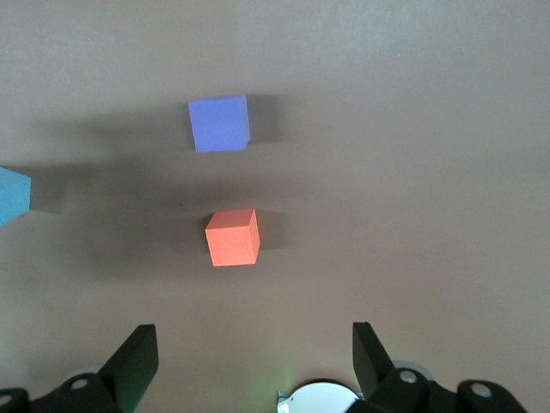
[request] Judging by depth only, is the spot at column 156, row 194 nearer to the viewer than the spot at column 402, row 87? (yes/no)
[reply] no
[request] what is distance of the spot at column 143, row 255 to the camera
(in cm) Digits only.
[reply] 54.8
[request] Guess how far the spot at column 177, row 320 is from the lens. (in cm) Digits only.
[reply] 60.3
[request] I need the depth offset of the spot at column 161, row 181 relative to the spot at column 92, row 380, please. (in cm) Digits only.
[reply] 38.5
[request] distance from the spot at column 143, row 255 to the spot at column 156, row 194? (in cm) Digits only.
[reply] 11.7
[request] Tell me the distance from the viewpoint to the spot at column 9, row 234. (in cm) Digits only.
[reply] 54.7
[request] I'm wondering how far the spot at column 402, row 87 is from the spot at column 177, row 320. (in cm) Digits only.
[reply] 52.6
